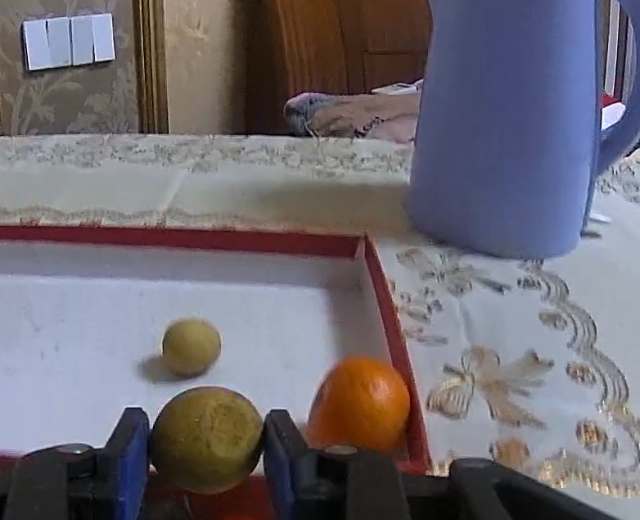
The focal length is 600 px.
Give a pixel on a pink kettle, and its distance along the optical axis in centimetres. No pink kettle in view, so I can't say.
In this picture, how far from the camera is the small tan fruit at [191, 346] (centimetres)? 27.5 centimeters
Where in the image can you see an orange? [359, 402]
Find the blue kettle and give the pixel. [511, 99]
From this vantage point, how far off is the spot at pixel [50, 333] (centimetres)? 30.5 centimeters
